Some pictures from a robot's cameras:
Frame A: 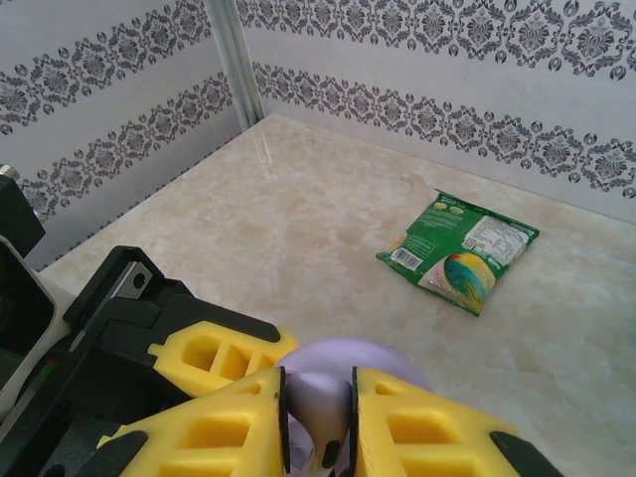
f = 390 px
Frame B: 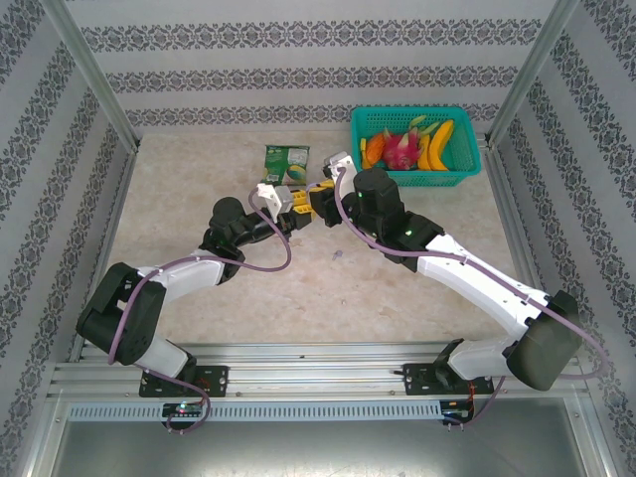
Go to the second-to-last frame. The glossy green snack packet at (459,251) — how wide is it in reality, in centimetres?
12.5
